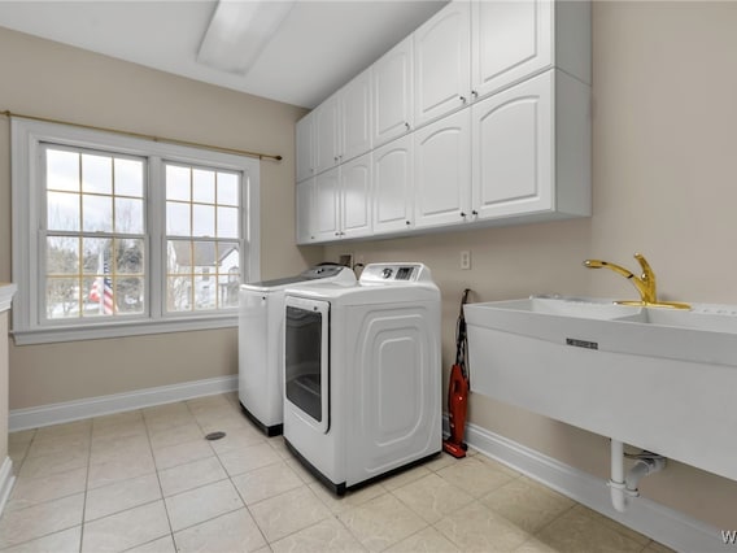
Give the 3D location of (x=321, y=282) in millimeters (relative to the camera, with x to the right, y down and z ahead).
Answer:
(-313, 40, 2592)

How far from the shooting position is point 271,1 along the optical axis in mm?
2179

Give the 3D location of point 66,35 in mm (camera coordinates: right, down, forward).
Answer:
(-2105, -1684, 2779)

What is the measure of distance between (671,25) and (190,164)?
11.1 ft

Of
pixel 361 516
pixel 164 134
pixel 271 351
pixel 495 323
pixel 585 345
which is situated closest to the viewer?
pixel 585 345

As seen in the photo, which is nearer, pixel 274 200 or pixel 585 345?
pixel 585 345

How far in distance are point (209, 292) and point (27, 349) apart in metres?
1.26

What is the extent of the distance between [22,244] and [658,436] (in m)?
3.69

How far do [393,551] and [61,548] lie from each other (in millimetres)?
1329

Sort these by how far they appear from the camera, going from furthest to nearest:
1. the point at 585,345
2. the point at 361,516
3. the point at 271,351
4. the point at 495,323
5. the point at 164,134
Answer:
the point at 164,134 > the point at 271,351 > the point at 361,516 > the point at 495,323 > the point at 585,345

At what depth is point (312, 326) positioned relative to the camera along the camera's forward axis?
6.76 feet

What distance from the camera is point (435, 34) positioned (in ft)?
7.00

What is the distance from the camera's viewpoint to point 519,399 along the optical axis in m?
1.41

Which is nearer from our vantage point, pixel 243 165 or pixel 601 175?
pixel 601 175

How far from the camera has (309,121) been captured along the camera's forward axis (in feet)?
11.6

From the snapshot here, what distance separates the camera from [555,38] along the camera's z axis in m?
1.58

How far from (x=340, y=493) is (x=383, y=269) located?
135cm

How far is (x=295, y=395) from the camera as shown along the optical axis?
2.26m

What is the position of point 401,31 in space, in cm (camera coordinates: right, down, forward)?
(23, -167, 262)

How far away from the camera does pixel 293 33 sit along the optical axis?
8.65 feet

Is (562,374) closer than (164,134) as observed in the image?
Yes

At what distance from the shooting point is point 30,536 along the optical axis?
65.2 inches

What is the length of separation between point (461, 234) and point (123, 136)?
270 centimetres
